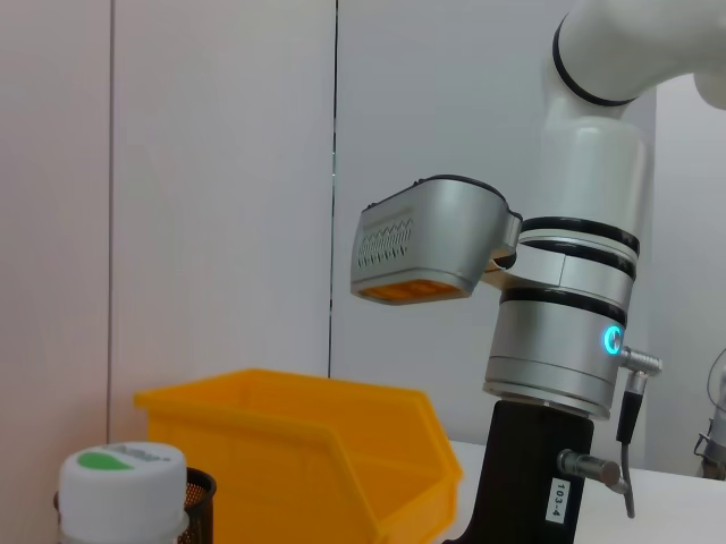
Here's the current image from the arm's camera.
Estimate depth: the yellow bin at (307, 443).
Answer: 0.457 m
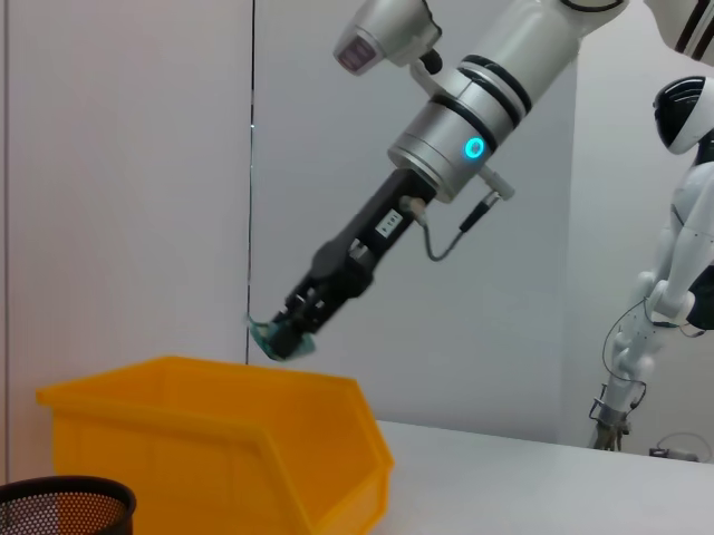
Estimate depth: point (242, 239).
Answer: 0.892 m
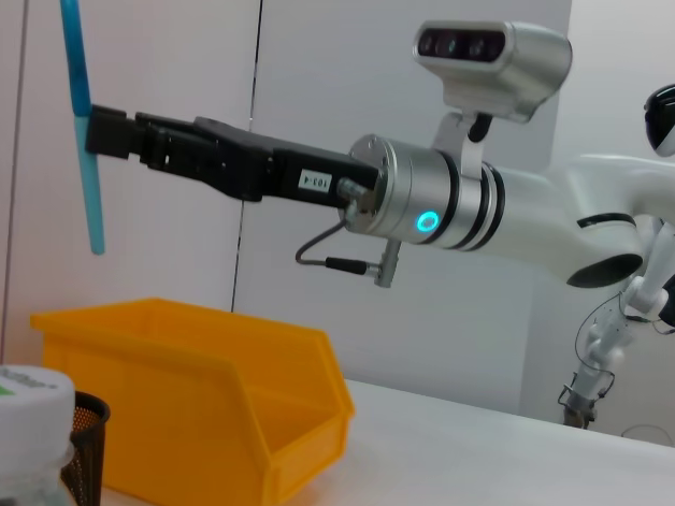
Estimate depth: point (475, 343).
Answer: 0.845 m
